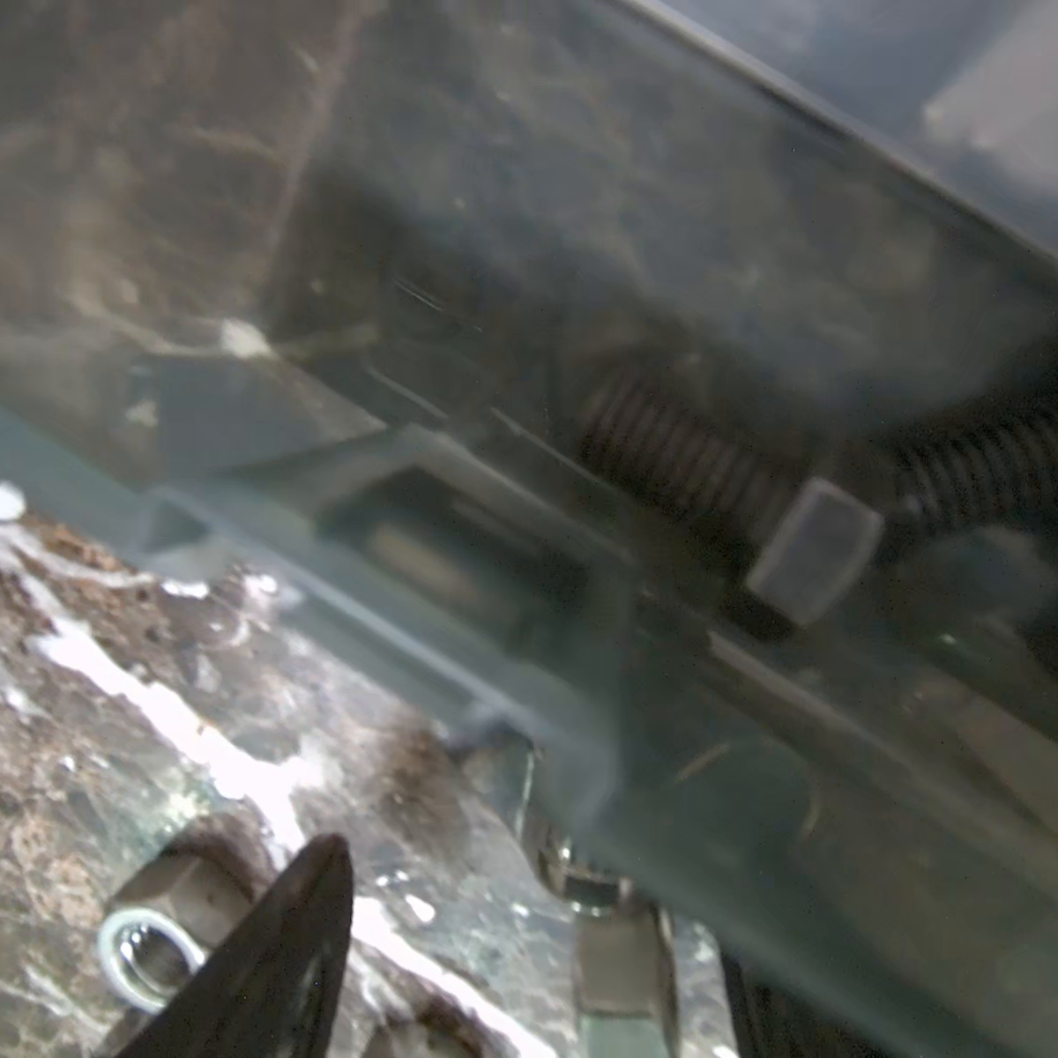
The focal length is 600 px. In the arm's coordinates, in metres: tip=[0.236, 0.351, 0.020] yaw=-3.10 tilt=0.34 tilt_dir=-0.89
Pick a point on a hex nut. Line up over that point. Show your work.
Hex nut: pixel (146, 944)
Spot straight below the gripper: (533, 838)
Gap right in the image ~ -0.073 m
Gap up in the image ~ -0.027 m
Image right, in the arm's axes = (cos(yaw), sin(yaw)) = (cos(-3.10), sin(-3.10)) = (-0.999, -0.042)
Image up, in the arm's axes = (-sin(yaw), cos(yaw)) = (0.042, -0.999)
Move = gap right * image right + gap up * image up = -0.073 * (-0.999, -0.042) + (-0.027) * (0.042, -0.999) = (0.072, 0.030) m
Target = tip + move = (0.236, 0.351) + (0.072, 0.030) = (0.308, 0.381) m
Distance to move = sqrt(0.072**2 + 0.030**2) = 0.078 m
Lined up before the move (within 0.02 m)? 0.078 >= 0.02, so no
